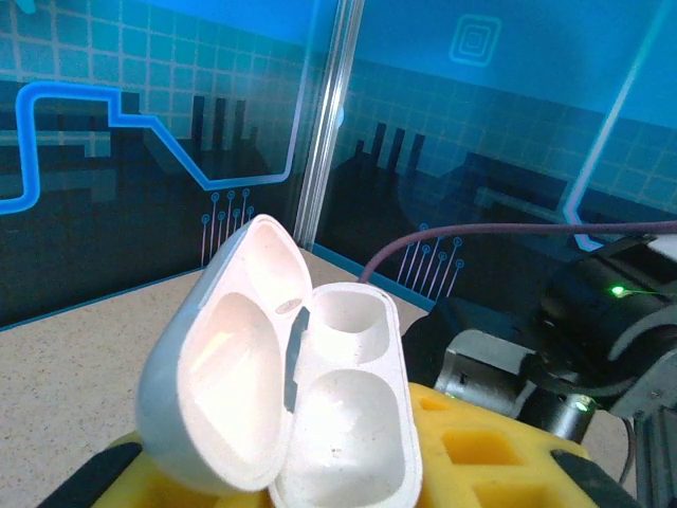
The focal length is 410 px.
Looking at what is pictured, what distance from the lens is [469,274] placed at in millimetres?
792

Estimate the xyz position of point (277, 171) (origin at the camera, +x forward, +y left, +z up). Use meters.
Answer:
(0.847, 0.125, 0.167)

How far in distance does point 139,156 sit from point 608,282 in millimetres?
592

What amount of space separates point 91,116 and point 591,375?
1.950 ft

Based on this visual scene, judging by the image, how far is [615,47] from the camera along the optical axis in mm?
595

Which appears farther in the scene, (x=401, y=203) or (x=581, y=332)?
(x=401, y=203)

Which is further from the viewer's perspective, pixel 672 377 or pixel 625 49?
pixel 625 49

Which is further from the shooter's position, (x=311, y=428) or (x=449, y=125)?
(x=449, y=125)

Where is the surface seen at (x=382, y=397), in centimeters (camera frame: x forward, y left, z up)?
(7.0, -0.7, -2.5)

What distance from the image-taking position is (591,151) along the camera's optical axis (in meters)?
0.637

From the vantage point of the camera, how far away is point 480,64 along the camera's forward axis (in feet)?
2.293

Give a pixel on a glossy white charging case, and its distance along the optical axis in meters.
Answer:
(302, 393), 0.071 meters

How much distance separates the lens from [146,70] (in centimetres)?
55.4

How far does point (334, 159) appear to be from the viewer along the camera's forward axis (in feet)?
2.979

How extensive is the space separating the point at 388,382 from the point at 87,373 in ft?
1.697

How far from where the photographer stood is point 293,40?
2.431 ft

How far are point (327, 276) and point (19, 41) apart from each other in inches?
22.51

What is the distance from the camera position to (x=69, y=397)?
0.439m
